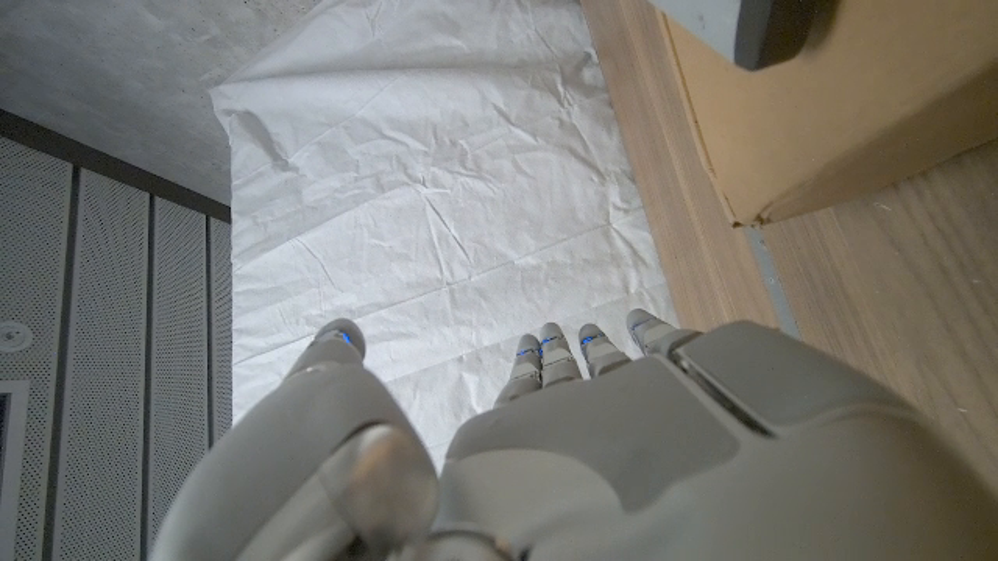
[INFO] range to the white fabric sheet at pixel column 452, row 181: 62.9 centimetres.
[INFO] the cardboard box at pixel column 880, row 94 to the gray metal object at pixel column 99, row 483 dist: 157.2 centimetres.
